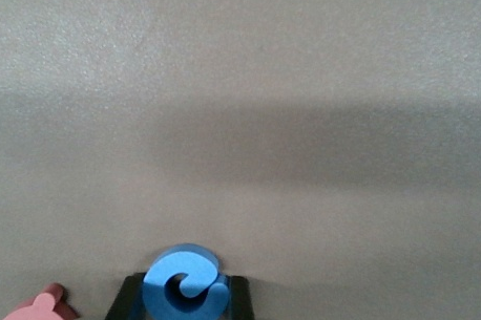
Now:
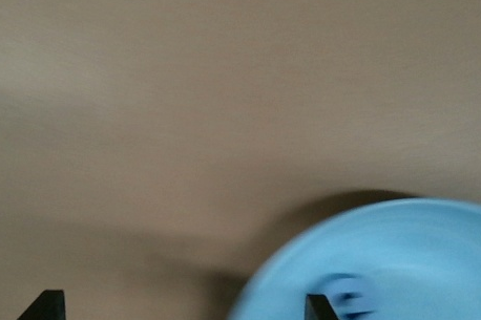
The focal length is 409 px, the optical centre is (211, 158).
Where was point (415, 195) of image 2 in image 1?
out of view
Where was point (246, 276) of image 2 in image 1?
out of view
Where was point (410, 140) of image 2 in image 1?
out of view
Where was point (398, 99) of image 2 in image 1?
out of view
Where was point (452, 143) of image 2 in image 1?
out of view
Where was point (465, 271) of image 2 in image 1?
out of view
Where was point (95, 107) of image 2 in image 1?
out of view
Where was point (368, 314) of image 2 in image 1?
out of view
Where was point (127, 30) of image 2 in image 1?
out of view
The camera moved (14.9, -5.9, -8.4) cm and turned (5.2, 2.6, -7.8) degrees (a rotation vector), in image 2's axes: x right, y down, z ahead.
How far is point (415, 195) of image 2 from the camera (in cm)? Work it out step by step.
In image 1: out of view, so can't triangulate
Depth ≈ 22.1 cm
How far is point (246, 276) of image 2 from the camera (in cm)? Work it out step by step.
In image 1: out of view, so can't triangulate
Depth ≈ 22.7 cm
